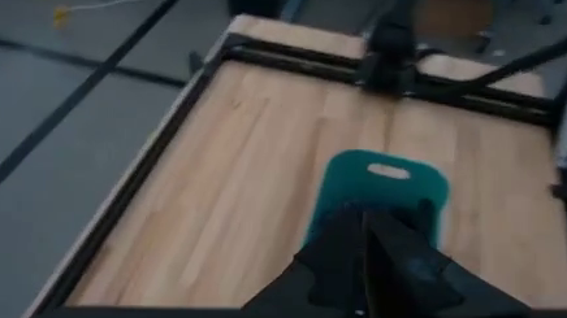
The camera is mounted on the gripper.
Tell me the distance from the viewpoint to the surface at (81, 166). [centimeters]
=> 182.0 cm from the camera.
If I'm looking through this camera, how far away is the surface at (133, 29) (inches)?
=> Looks like 97.1 in.
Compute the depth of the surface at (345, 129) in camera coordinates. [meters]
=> The surface at (345, 129) sits about 0.823 m away.
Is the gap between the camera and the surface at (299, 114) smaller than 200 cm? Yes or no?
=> yes
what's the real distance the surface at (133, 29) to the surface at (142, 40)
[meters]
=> My estimate is 0.133 m.
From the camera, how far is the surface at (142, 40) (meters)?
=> Roughly 2.394 m from the viewpoint.
